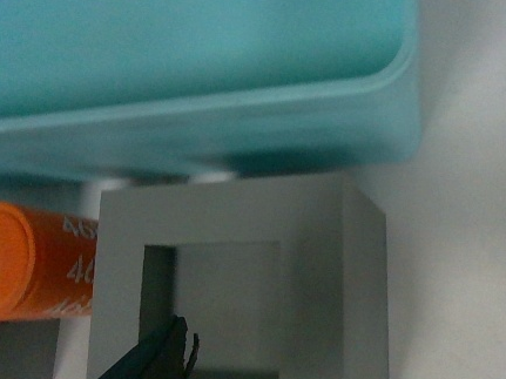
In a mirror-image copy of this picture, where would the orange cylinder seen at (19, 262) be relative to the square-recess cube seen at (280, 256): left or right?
right
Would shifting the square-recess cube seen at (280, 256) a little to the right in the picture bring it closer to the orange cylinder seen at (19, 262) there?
no
